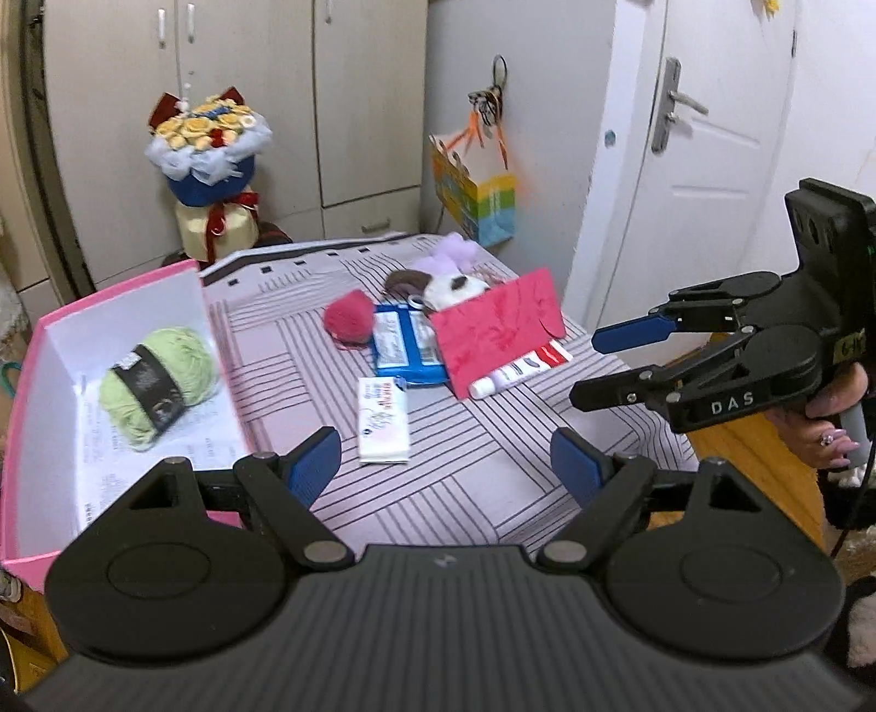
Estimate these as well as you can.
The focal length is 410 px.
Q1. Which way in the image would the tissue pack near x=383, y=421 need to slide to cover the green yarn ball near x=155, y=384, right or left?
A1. Left

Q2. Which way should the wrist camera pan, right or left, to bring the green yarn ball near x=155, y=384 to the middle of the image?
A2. Left

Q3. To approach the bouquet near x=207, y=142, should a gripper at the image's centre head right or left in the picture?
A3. Left

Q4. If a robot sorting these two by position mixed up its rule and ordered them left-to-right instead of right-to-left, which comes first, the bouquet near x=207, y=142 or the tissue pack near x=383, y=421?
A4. The bouquet

